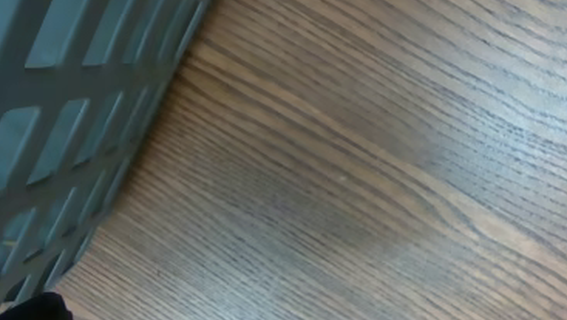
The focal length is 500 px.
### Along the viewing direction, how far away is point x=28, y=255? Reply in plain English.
The estimated depth of point x=28, y=255 from the camera is 18.5 cm.

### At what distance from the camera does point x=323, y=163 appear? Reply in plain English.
Point x=323, y=163 is at a depth of 25.1 cm.

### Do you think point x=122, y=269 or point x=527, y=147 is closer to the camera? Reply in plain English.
The nearer to the camera, of point x=122, y=269 and point x=527, y=147, is point x=527, y=147.

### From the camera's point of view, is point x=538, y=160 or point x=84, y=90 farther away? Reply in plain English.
Looking at point x=84, y=90 and point x=538, y=160, the one further back is point x=538, y=160.

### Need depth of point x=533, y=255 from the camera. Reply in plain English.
The distance from the camera to point x=533, y=255 is 23.9 cm.

